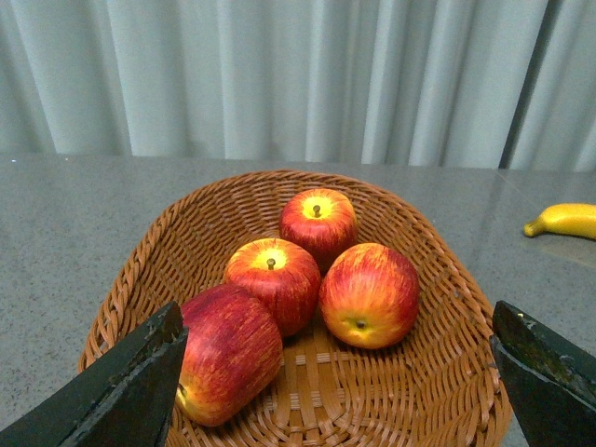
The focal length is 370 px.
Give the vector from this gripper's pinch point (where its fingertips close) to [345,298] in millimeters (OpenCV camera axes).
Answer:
(22, 23, 136)

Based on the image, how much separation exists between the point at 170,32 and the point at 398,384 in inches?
22.78

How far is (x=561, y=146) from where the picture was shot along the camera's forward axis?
2.100 feet

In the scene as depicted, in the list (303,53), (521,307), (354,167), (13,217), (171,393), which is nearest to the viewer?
(171,393)

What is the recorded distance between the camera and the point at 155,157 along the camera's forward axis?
0.633 metres

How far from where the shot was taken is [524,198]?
0.531m

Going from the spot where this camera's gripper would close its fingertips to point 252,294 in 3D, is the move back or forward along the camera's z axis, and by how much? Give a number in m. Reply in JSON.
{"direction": "forward", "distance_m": 0.123}

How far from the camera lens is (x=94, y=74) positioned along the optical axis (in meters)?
0.602

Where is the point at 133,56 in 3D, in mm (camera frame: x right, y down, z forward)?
(-249, -261, 558)

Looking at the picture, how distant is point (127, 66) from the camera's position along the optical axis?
56.4 centimetres

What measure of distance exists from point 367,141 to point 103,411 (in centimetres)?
61.5

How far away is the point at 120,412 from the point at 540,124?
28.42 inches

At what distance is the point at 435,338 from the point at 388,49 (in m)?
0.460

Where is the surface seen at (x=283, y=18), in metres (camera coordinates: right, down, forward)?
(-0.022, -0.320, 0.560)

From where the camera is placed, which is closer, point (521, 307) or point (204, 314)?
point (204, 314)

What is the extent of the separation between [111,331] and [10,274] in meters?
0.225

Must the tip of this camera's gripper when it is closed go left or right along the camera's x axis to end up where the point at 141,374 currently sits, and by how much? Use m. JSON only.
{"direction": "left", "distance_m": 0.042}

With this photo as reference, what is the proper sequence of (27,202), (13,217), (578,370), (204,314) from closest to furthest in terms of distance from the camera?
1. (578,370)
2. (204,314)
3. (13,217)
4. (27,202)

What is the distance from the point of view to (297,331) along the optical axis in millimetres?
261

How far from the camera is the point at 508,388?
9.1 centimetres

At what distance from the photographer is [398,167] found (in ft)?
2.061

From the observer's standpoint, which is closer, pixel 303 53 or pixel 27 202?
pixel 27 202

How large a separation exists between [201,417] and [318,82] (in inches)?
20.10

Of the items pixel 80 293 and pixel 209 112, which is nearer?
pixel 80 293

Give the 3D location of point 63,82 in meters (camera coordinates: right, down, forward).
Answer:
(-0.371, -0.233, 0.584)

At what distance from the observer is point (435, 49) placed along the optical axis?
55.9 cm

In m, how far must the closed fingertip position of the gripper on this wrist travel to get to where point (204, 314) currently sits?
0.118
